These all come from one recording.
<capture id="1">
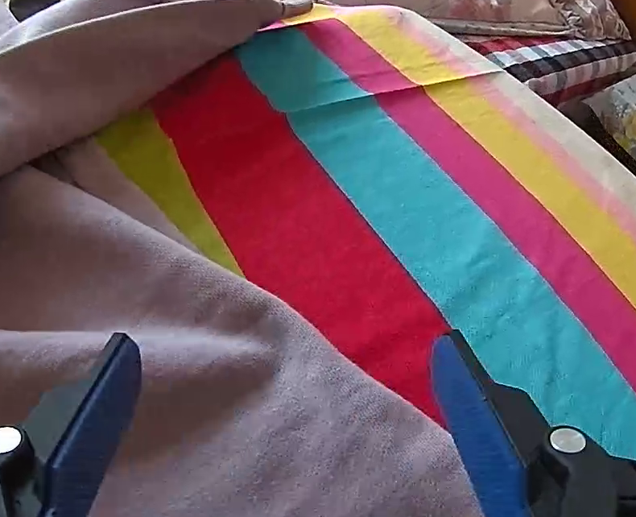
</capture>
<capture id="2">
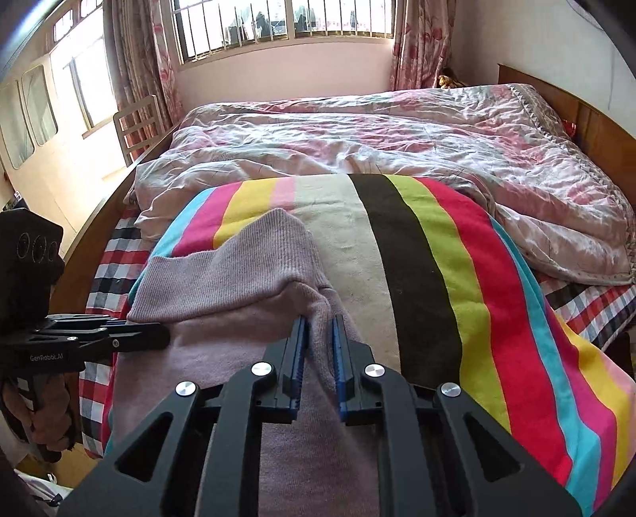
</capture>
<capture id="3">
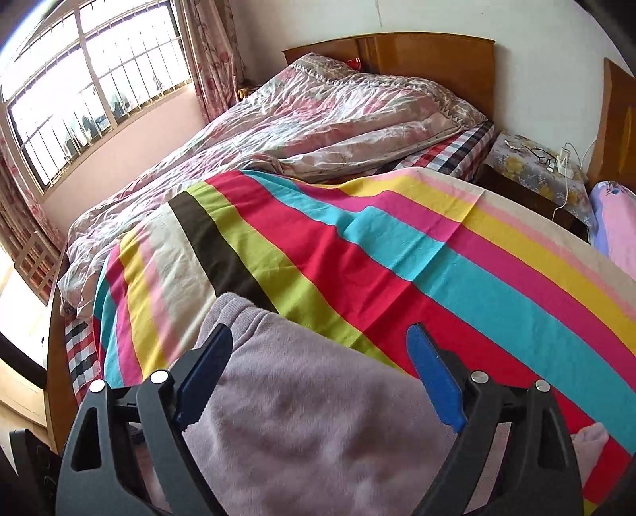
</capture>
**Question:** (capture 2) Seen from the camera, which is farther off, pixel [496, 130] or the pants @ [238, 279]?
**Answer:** pixel [496, 130]

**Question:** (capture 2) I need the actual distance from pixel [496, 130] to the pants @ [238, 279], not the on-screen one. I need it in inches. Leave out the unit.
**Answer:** 48.5

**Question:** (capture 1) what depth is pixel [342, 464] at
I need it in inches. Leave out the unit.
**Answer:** 5.6

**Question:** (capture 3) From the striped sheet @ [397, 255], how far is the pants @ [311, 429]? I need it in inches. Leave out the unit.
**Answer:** 7.3

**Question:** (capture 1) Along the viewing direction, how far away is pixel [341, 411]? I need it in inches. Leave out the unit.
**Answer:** 6.1

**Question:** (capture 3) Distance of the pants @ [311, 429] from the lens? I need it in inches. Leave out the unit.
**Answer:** 4.5

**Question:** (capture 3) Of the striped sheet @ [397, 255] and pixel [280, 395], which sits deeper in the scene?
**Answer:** striped sheet @ [397, 255]

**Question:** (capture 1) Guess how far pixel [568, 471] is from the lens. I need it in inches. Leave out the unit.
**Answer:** 2.7

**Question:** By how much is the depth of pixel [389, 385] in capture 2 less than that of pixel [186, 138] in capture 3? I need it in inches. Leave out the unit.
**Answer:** 61.2

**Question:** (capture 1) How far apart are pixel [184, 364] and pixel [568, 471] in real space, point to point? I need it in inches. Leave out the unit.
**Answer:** 4.9

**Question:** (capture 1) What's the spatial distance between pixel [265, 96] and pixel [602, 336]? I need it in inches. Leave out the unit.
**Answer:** 9.2

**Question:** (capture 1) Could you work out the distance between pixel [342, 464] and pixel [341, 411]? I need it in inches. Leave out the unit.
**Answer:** 0.7

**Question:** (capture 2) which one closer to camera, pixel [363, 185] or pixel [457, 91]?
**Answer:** pixel [363, 185]

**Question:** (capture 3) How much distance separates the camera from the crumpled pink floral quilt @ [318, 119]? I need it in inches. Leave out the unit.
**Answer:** 39.4

